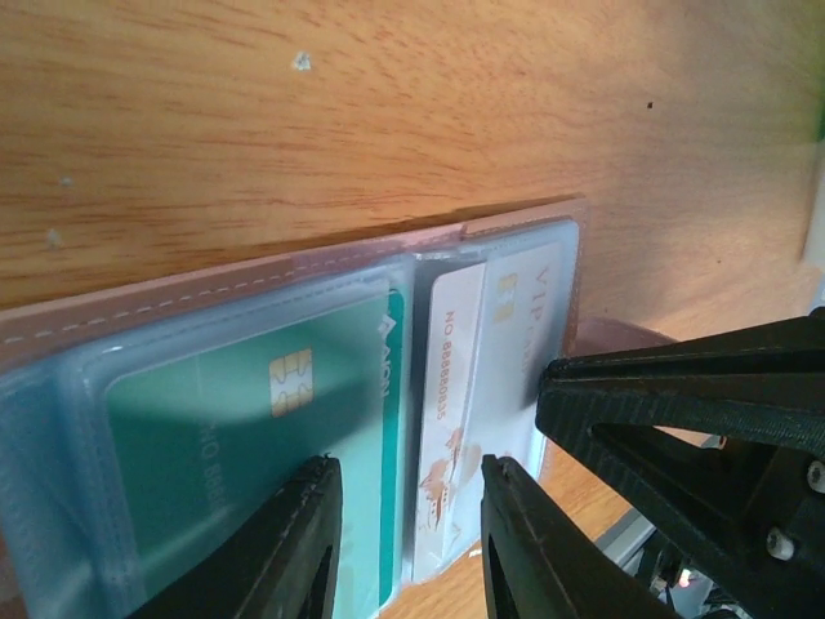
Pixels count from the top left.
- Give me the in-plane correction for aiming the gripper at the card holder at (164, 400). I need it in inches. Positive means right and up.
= [-1.4, 1.2]
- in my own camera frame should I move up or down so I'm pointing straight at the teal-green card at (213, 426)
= up
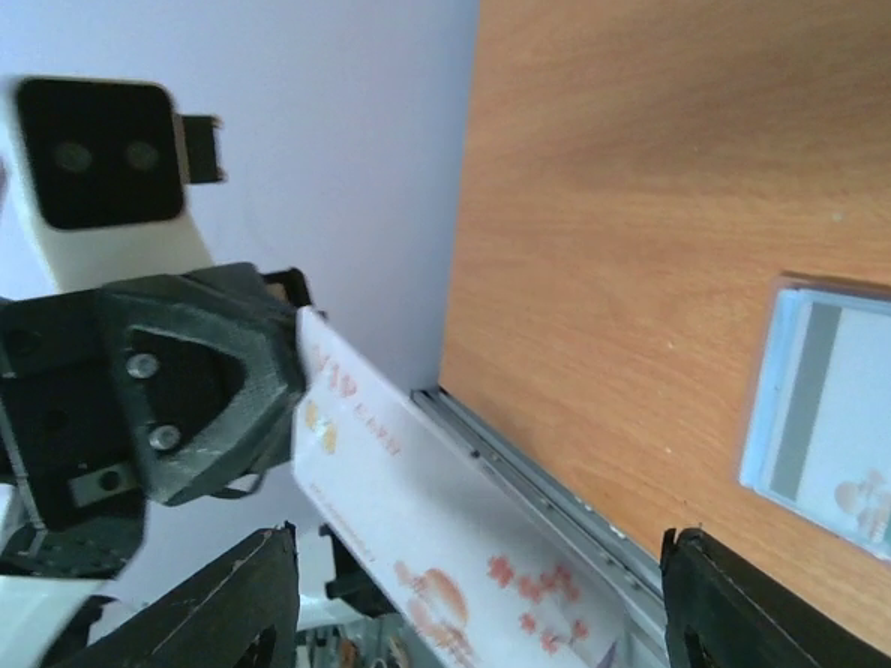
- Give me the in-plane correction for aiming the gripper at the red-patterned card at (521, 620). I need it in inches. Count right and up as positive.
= [0.3, -0.4]
